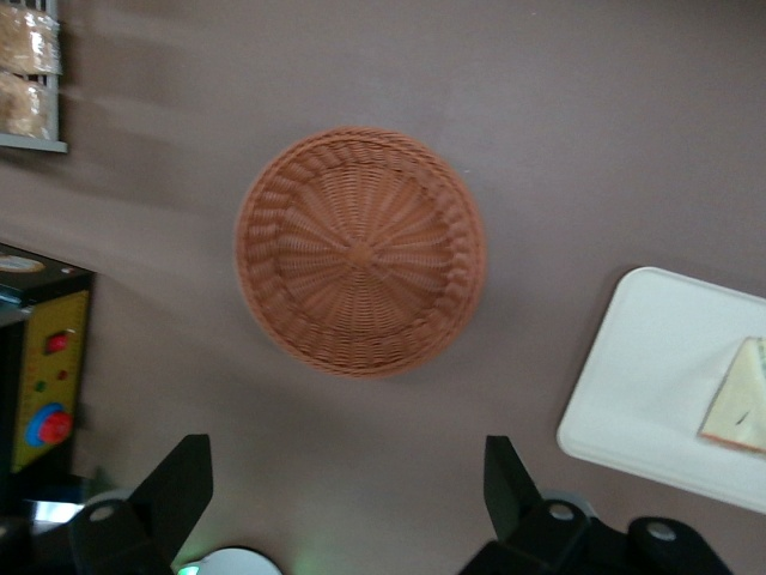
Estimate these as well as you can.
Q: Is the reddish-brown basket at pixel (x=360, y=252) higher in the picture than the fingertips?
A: Yes.
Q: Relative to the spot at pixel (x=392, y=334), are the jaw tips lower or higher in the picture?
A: In the picture, the jaw tips appear lower than the spot at pixel (x=392, y=334).
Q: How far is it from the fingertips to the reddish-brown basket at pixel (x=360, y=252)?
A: Around 42.8 cm to the reddish-brown basket at pixel (x=360, y=252).
